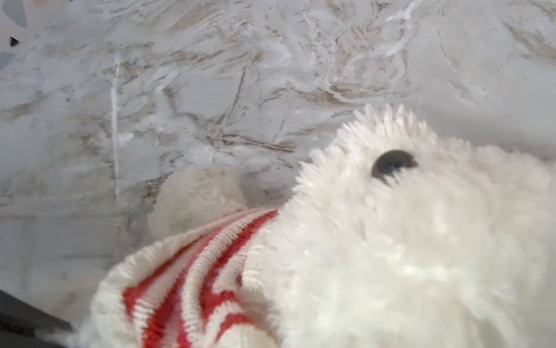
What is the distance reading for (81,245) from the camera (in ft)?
1.327

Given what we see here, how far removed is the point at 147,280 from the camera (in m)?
0.165

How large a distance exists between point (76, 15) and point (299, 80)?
1.192ft

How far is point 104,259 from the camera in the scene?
1.262 feet

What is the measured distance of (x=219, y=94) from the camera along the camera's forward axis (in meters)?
0.437

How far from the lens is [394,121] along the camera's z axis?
0.450 feet

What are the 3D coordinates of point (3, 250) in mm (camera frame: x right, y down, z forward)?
(-242, 68, 438)

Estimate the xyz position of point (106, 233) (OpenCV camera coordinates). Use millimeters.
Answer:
(-144, 51, 399)

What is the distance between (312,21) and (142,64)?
19.9 centimetres

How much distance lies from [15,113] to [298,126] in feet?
1.158

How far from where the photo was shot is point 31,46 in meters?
0.615

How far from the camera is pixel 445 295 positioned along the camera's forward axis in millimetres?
83

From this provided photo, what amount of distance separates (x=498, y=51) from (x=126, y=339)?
0.344 m

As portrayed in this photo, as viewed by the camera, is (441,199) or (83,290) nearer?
(441,199)

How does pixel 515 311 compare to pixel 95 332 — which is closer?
pixel 515 311

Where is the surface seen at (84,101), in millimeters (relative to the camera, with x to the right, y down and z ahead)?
(-202, -73, 511)

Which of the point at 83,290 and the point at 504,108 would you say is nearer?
the point at 504,108

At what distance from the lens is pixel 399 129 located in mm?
132

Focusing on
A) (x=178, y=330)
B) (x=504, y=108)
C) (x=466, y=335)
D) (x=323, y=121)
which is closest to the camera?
(x=466, y=335)

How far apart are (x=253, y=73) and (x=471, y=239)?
0.370 m

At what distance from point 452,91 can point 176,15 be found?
0.354 metres

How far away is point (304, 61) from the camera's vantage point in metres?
0.417

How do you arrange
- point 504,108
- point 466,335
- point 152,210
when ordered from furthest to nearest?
point 152,210 → point 504,108 → point 466,335
